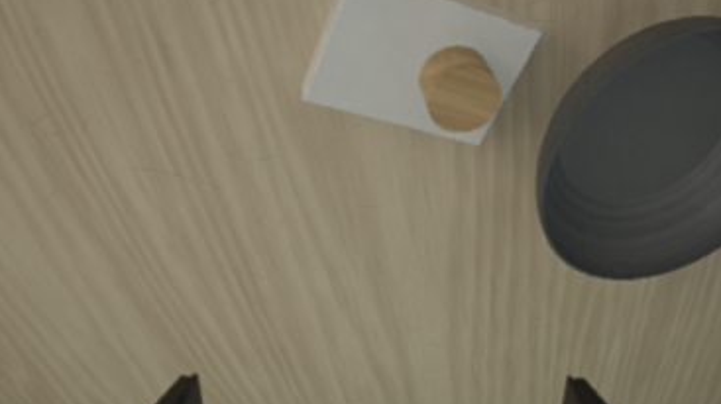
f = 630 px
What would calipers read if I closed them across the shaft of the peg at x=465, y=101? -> 0.03 meters
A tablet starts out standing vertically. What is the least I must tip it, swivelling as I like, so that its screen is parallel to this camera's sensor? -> 48 degrees
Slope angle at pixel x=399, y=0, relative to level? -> 0 degrees
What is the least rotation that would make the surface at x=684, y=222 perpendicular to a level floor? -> 32 degrees
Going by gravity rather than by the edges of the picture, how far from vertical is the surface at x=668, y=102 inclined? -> 90 degrees
